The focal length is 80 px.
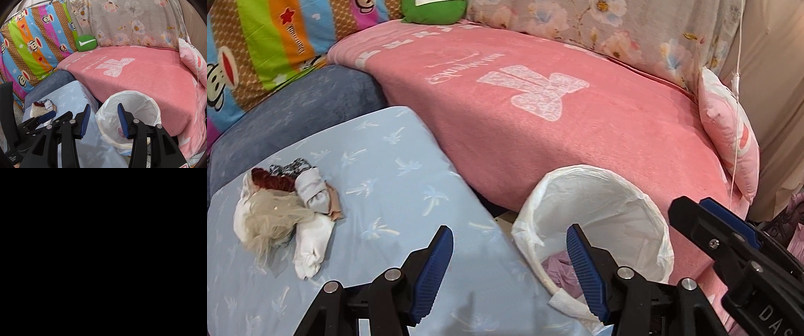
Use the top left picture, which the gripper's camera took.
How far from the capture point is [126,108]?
0.42 meters

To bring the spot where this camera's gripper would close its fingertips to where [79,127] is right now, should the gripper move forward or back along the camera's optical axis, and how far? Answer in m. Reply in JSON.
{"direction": "back", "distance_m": 0.056}

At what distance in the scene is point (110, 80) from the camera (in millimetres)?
437

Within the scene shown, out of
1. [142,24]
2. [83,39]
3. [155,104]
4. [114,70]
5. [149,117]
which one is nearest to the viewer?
[155,104]

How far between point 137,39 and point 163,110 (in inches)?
32.21

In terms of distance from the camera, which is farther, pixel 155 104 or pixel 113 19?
pixel 113 19

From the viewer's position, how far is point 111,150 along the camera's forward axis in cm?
20.2

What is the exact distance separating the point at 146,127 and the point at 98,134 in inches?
9.49

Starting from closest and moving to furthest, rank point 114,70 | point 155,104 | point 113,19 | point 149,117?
point 155,104 → point 149,117 → point 114,70 → point 113,19

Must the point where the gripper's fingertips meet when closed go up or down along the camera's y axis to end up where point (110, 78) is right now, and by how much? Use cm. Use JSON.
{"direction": "up", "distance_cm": 8.4}

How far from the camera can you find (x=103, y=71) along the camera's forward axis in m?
0.51

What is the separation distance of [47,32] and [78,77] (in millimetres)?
845

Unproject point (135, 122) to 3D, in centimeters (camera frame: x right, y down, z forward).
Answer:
(3.4, 3.8, 7.5)

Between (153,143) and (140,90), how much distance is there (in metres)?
0.30

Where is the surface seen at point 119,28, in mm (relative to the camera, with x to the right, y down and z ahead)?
(187, -707, 769)

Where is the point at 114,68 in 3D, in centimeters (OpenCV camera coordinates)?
(7.1, -12.1, 51.7)

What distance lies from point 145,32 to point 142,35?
53 mm

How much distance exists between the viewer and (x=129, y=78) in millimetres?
407

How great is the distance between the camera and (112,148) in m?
0.21

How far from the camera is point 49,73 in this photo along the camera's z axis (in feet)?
3.22

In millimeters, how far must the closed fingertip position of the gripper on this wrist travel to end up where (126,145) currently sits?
172

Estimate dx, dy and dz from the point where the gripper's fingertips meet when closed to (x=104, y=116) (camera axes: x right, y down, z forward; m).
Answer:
(0.000, 0.085, 0.183)

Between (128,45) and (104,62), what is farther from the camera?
(128,45)

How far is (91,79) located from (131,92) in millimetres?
289

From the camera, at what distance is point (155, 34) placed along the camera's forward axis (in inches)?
21.94

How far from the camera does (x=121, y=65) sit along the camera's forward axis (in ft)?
1.72

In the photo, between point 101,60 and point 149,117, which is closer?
point 149,117
